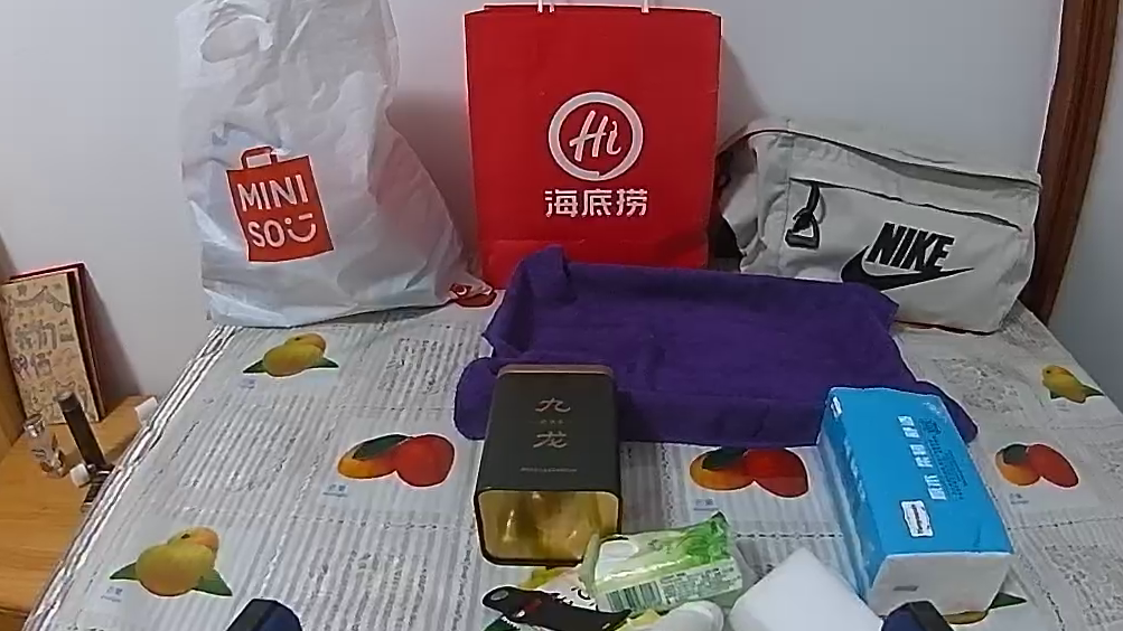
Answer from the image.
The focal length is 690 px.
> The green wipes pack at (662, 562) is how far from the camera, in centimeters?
33.7 centimeters
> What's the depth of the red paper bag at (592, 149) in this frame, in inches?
23.6 inches
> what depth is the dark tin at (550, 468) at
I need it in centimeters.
37.5 centimeters
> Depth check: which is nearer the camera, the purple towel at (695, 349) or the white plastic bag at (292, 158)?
the white plastic bag
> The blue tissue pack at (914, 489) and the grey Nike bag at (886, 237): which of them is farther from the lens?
the grey Nike bag
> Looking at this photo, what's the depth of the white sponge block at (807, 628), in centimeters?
30.6 centimeters
